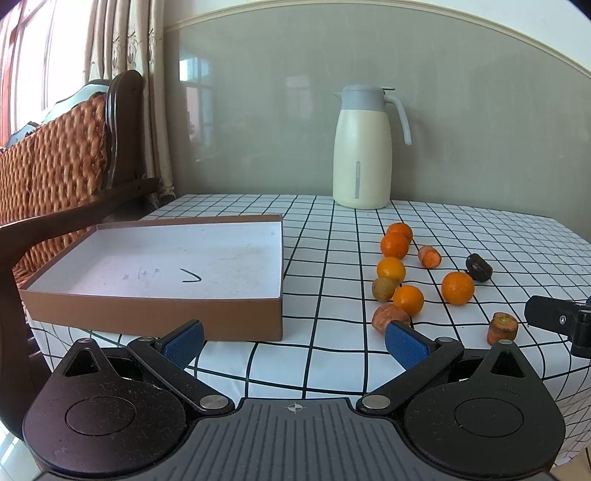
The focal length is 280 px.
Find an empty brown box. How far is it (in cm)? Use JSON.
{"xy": [155, 310], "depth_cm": 21.8}
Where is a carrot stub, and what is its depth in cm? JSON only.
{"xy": [502, 327], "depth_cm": 19.9}
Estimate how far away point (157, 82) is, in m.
0.614
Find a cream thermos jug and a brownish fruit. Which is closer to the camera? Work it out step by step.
Cream thermos jug: pixel (362, 147), depth ≈ 53.1 cm
Brownish fruit: pixel (384, 289), depth ≈ 27.6 cm
Comparison: 27.6 < 53.1
Closer to the camera: brownish fruit
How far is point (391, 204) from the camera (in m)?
0.628
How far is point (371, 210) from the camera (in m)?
0.585
